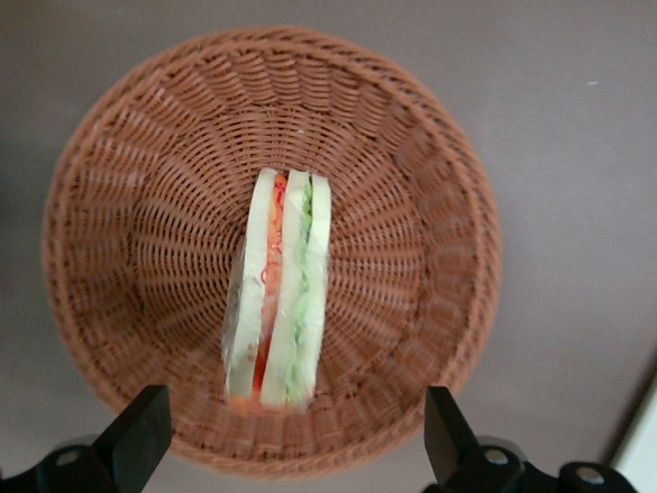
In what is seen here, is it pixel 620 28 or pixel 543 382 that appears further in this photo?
pixel 543 382

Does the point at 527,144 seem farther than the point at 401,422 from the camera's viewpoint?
Yes

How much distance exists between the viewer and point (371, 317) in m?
0.325

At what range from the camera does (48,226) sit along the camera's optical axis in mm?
277

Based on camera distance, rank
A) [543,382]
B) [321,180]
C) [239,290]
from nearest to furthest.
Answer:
[239,290], [321,180], [543,382]

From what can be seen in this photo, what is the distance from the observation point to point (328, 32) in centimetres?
30.8

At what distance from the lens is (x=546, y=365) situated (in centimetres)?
33.8

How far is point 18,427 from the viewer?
356 mm

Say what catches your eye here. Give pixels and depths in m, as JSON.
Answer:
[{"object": "sandwich", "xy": [279, 304], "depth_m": 0.241}, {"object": "round brown wicker basket", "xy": [106, 236], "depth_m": 0.307}]

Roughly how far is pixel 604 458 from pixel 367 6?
0.397 meters

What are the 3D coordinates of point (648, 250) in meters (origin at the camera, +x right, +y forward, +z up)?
(0.241, 0.324, -0.003)

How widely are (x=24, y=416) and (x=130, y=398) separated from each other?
0.130 meters

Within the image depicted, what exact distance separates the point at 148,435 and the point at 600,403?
0.350 metres

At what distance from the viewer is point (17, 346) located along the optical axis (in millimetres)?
346

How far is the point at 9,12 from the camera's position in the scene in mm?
311

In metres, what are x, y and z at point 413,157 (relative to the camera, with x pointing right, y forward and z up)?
(0.057, 0.292, 0.059)

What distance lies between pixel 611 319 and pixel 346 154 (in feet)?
0.790

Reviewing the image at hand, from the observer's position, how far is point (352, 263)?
0.317 m
